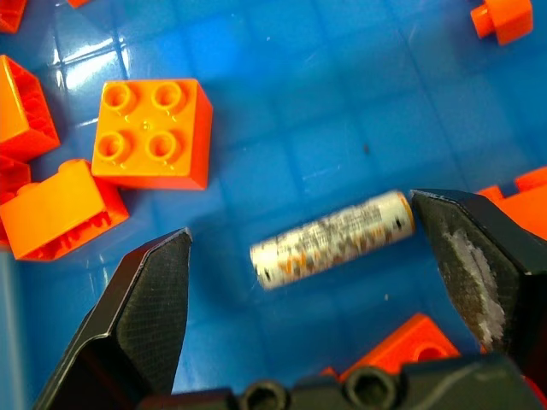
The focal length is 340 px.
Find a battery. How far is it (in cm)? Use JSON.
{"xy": [332, 238], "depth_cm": 9.5}
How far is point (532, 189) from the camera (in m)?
0.10
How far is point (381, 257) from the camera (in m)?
0.10
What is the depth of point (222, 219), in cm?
11.1
